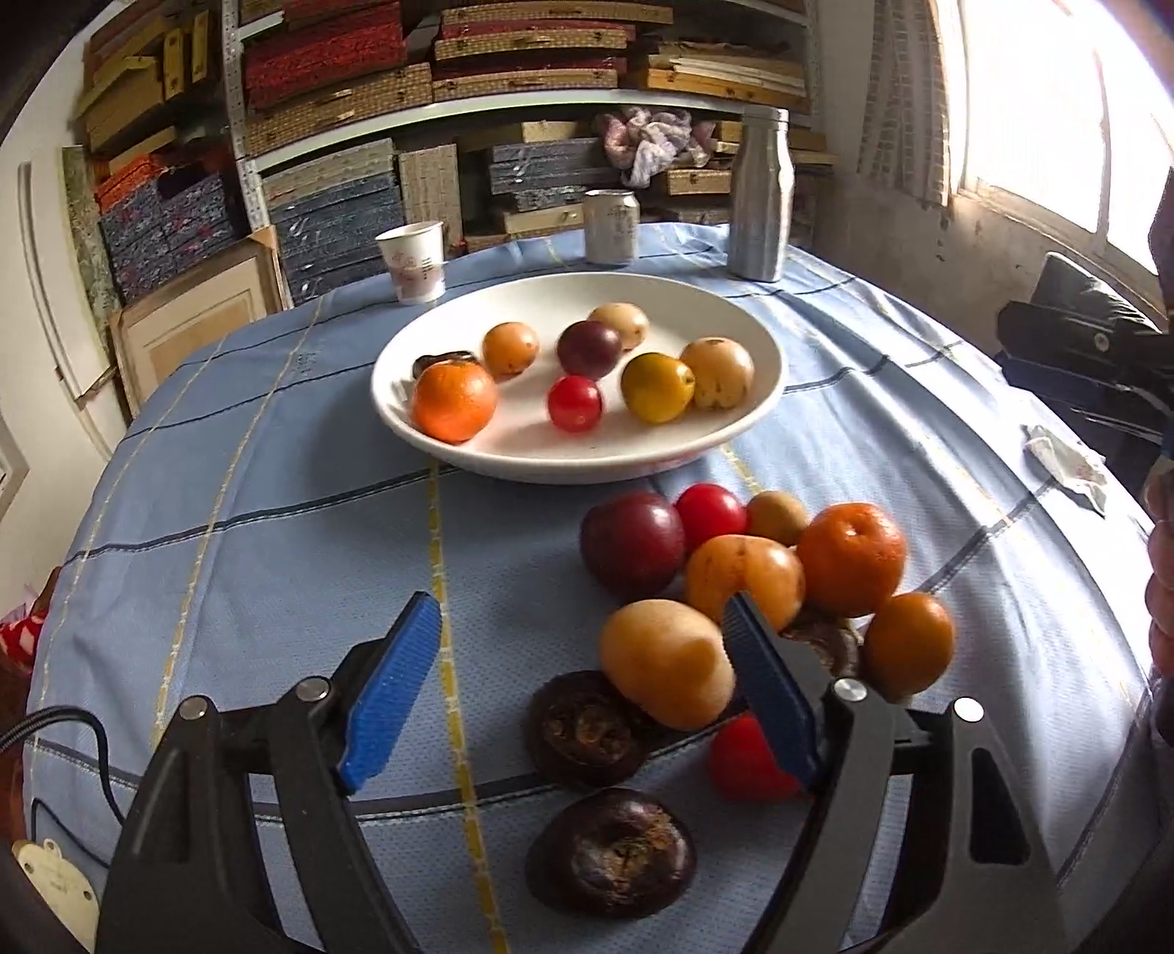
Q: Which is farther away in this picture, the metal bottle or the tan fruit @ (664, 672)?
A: The metal bottle
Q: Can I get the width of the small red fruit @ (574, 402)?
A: 2.9cm
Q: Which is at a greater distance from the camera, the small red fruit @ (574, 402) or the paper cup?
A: The paper cup
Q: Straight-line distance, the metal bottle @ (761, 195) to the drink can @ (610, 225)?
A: 17.6cm
